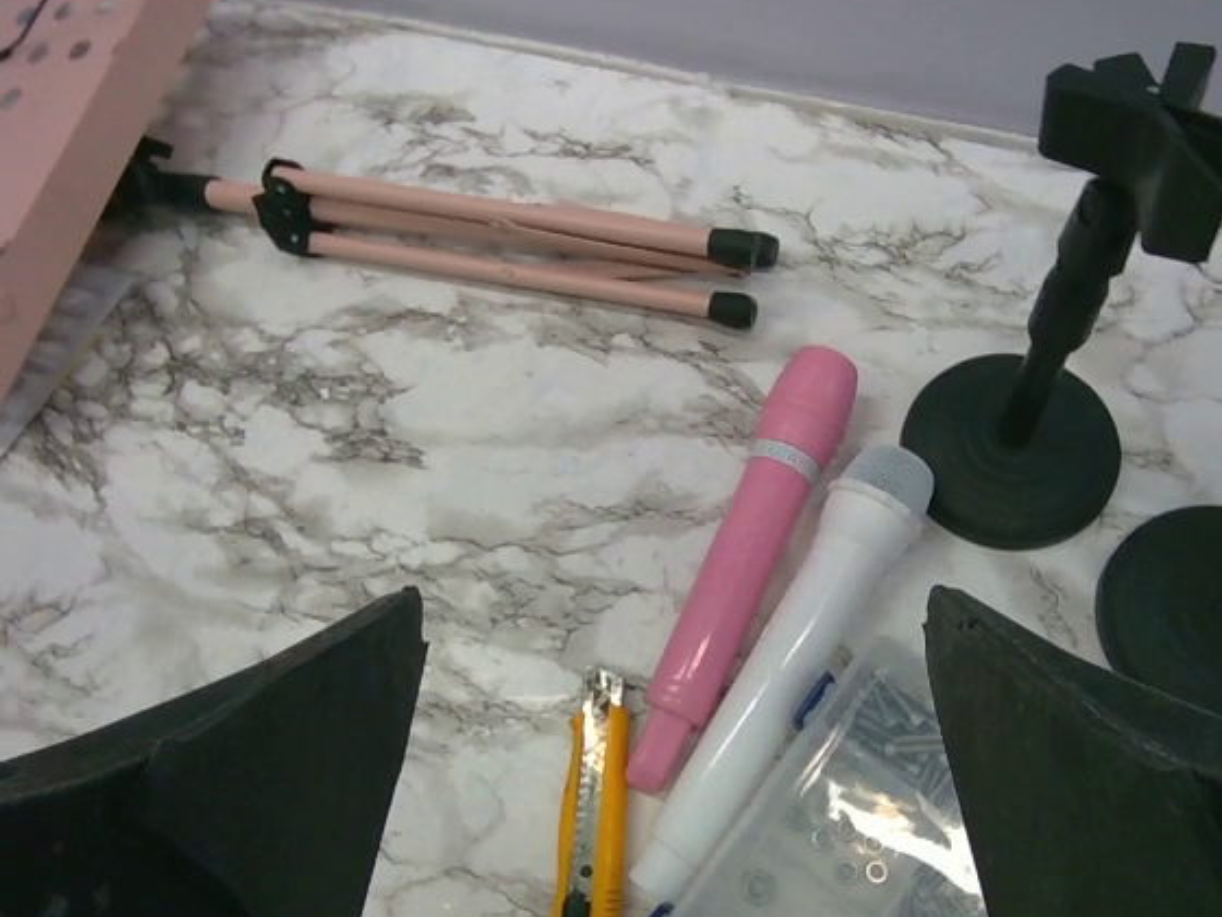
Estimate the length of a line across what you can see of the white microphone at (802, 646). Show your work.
Physical size ≈ 22.9 cm
Opposite edges: (668, 901), (906, 451)
Apparent size = √((906 − 668)² + (901 − 451)²) = 509 px
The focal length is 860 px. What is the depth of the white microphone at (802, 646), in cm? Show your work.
Distance = focal length × physical size ÷ apparent size = 860 × 22.9 ÷ 509 = 38.7 cm
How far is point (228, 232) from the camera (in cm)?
59.4
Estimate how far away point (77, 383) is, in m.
0.55
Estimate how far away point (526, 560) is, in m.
0.46
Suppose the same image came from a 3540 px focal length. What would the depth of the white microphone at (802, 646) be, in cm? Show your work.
Distance = focal length × physical size ÷ apparent size = 3540 × 22.9 ÷ 509 = 159.3 cm
